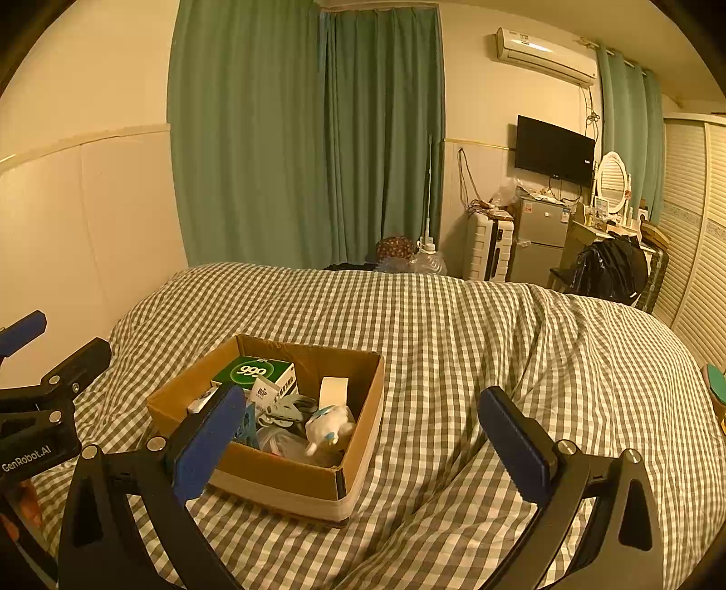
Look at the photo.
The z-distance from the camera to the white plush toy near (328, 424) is 232mm.
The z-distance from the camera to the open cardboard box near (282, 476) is 177mm.
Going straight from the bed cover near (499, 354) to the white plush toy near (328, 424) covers 313mm.
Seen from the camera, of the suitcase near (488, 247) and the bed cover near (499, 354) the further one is the suitcase.
